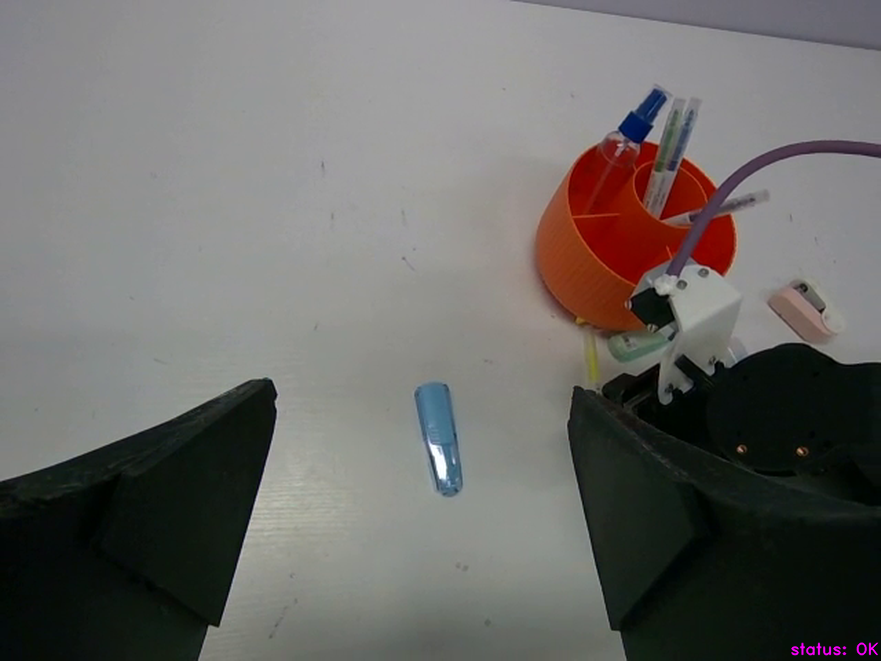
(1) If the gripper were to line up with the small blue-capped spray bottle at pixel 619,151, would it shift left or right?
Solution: Right.
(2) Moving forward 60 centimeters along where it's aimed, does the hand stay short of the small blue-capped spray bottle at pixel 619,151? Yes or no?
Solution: No.
